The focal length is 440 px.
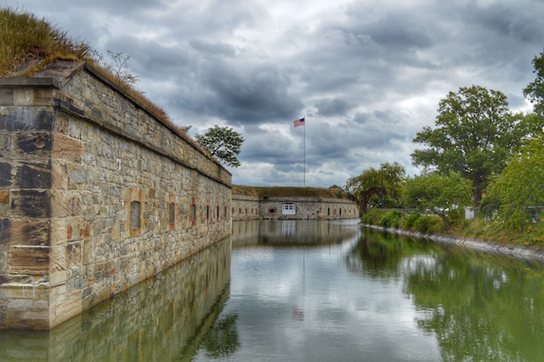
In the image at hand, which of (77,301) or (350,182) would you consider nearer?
(77,301)

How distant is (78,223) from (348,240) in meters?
21.2

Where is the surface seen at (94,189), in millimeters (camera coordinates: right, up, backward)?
(-3298, -166, -8156)

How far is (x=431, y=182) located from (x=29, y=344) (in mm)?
25868

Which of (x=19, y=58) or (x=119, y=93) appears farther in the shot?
(x=119, y=93)

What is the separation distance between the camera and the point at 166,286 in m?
10.2

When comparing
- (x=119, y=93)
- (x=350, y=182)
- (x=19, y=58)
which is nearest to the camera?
(x=19, y=58)

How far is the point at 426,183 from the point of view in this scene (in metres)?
28.1

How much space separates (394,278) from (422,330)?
5.41 metres

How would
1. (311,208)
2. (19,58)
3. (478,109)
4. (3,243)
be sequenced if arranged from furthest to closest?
(311,208), (478,109), (19,58), (3,243)

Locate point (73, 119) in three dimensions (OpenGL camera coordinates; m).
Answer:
(-3.35, 1.04, -7.40)

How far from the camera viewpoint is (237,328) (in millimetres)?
6754

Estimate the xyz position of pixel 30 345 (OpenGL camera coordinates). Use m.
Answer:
(-3.20, -2.18, -5.80)

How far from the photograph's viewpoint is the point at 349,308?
8.15m

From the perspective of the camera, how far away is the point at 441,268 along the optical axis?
46.0 ft

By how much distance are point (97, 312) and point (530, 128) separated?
34.5 m

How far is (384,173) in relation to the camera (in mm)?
58906

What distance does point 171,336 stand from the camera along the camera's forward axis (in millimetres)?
6383

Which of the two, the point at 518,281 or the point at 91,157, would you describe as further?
the point at 518,281

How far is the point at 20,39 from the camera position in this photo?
8.01 meters

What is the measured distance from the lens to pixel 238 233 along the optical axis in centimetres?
3173

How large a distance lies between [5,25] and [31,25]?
481 mm

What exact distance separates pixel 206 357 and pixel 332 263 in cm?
1009
